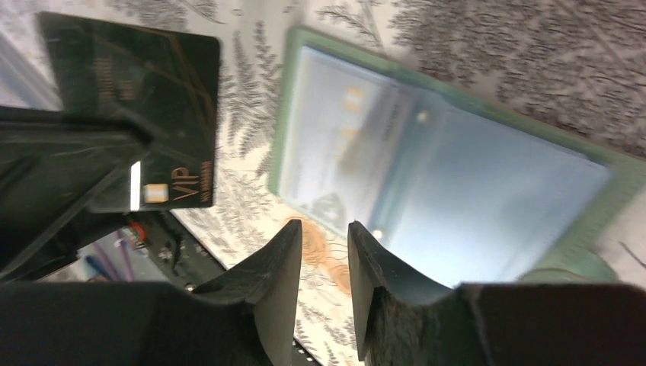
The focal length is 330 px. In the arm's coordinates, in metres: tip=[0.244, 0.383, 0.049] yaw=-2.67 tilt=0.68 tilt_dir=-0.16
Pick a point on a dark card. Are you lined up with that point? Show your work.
Dark card: pixel (135, 72)
Where the gripper would land if lowered vertically: (368, 188)
Error right in the image ≈ -0.055 m
Error up in the image ≈ 0.068 m
Image right, in the arm's axes = (cos(yaw), sin(yaw)) = (cos(-2.67), sin(-2.67)) = (-0.891, -0.454)
Image up, in the arm's axes = (-sin(yaw), cos(yaw)) = (0.454, -0.891)
Move = error right × image right + error up × image up = -0.055 × (-0.891, -0.454) + 0.068 × (0.454, -0.891) = (0.080, -0.036) m
Goal = tip + move = (0.244, 0.383) + (0.080, -0.036) = (0.324, 0.347) m
Length of the move = √(0.080² + (-0.036)²) = 0.088 m
Lined up (within 0.02 m)? 0.088 ≥ 0.02, so no
